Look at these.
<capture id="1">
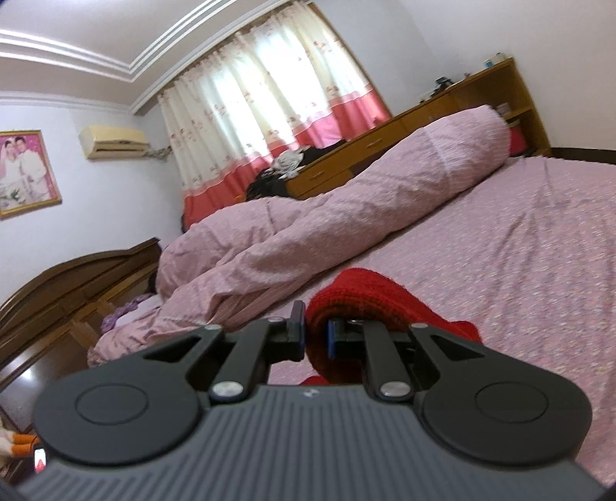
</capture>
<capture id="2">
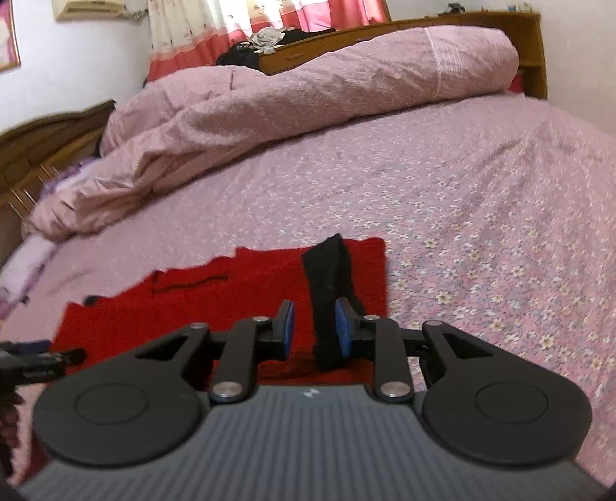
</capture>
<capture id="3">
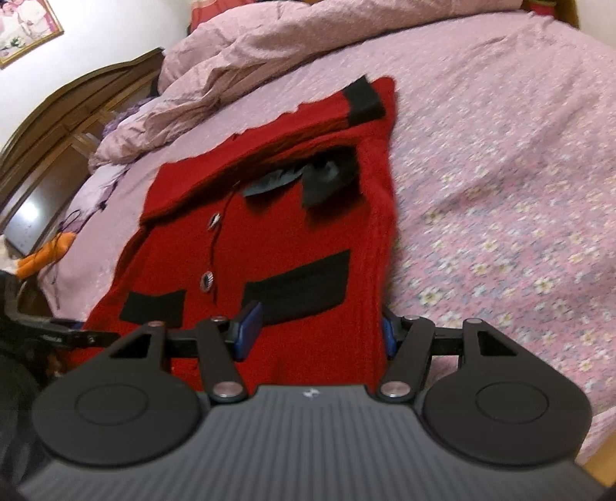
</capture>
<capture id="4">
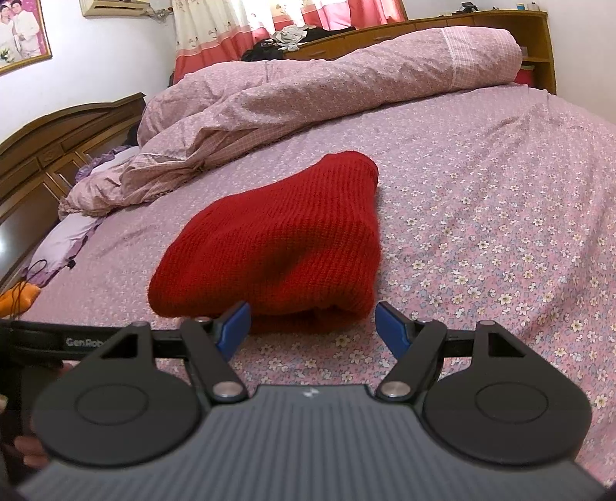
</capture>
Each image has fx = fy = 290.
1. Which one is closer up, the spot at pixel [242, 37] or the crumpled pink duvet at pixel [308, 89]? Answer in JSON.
{"value": "crumpled pink duvet at pixel [308, 89]"}
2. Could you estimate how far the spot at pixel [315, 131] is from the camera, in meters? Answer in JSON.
{"value_m": 0.73}
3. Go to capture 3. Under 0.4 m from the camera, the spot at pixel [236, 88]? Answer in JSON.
{"value": false}
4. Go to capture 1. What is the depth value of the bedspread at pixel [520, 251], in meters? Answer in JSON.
{"value_m": 0.36}
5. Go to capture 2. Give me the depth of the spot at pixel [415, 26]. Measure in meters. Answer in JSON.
{"value_m": 1.69}
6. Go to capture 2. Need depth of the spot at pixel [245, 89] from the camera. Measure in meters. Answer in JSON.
{"value_m": 0.60}
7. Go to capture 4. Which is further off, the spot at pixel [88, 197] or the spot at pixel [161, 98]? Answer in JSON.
{"value": "spot at pixel [161, 98]"}
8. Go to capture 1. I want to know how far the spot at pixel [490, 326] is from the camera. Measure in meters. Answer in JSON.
{"value_m": 0.29}
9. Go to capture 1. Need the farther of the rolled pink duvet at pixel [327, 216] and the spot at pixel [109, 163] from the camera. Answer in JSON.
{"value": "spot at pixel [109, 163]"}
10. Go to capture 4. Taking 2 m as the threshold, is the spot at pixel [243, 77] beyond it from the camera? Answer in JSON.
{"value": false}
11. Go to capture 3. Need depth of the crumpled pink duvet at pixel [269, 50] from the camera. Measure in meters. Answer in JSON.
{"value_m": 0.69}
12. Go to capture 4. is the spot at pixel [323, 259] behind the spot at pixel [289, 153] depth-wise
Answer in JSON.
{"value": false}
